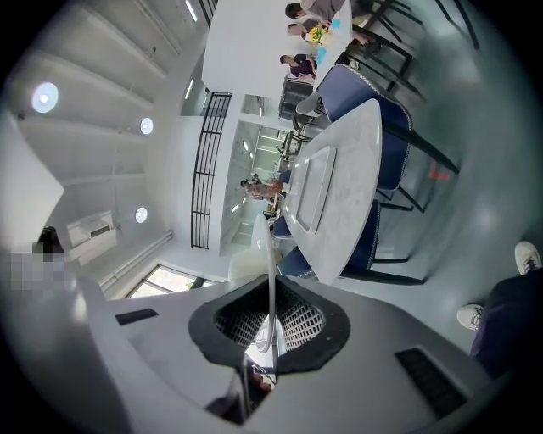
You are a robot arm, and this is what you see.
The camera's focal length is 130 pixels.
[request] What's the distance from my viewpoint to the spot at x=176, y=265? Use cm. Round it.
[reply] 379 centimetres
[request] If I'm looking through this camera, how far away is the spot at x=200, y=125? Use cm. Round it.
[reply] 368 centimetres
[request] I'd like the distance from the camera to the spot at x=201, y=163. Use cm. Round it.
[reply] 409 centimetres
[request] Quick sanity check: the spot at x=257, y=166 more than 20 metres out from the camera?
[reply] No
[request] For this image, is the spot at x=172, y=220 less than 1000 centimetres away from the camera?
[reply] Yes
